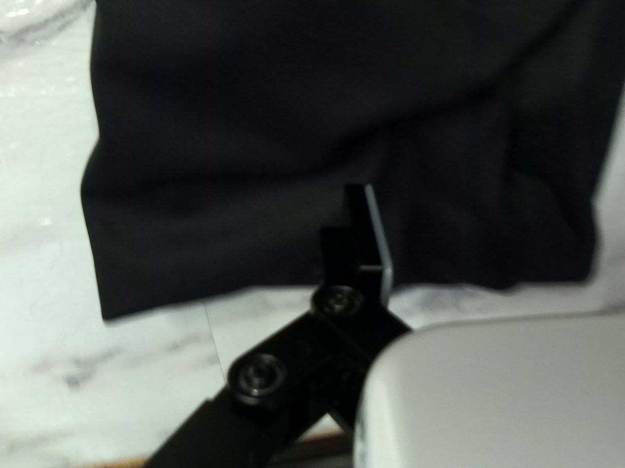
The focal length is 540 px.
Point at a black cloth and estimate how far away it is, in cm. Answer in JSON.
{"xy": [391, 53], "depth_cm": 20.7}
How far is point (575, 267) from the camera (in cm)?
26.6
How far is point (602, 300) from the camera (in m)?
0.30
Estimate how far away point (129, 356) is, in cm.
28.6
